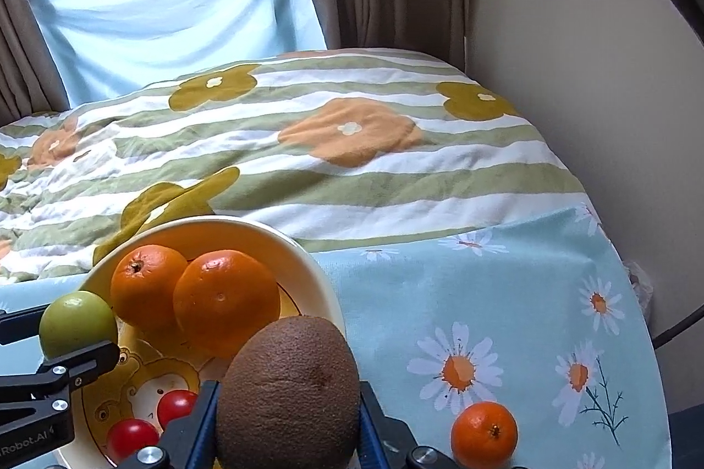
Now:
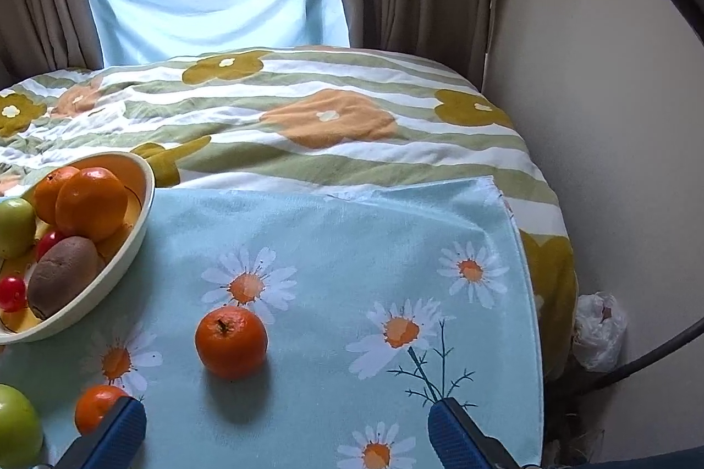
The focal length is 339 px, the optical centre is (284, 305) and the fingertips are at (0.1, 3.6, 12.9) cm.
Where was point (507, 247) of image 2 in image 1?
[616, 275]
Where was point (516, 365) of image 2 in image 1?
[645, 378]
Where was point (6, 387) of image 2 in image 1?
out of view
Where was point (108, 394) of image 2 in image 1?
out of view
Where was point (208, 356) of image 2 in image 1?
[475, 458]
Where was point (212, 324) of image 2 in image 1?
[482, 431]
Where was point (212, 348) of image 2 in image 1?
[485, 452]
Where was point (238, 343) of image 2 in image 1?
[507, 441]
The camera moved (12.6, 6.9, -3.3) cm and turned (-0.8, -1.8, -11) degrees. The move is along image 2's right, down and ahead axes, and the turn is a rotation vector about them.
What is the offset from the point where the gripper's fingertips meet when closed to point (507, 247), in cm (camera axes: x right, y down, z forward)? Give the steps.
Match in image 1: (616, 275)
Lens distortion: too large to triangulate
Depth ≈ 20.5 cm
Right of the camera ≈ 16.3 cm
Down from the camera ≈ -4.2 cm
Offset = (right, down, depth) - fingertips = (16.3, -4.2, 20.5) - (0.1, 3.6, 12.9) = (16.2, -7.8, 7.6) cm
Between the fingers? no
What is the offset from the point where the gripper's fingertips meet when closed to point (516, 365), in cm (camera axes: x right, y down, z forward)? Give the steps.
Match in image 1: (645, 378)
Lens distortion: too large to triangulate
Depth ≈ 16.2 cm
Right of the camera ≈ 13.6 cm
Down from the camera ≈ 3.5 cm
Offset = (right, down, depth) - fingertips = (13.6, 3.5, 16.2) - (0.1, 3.6, 12.9) = (13.5, -0.1, 3.3) cm
Between the fingers? no
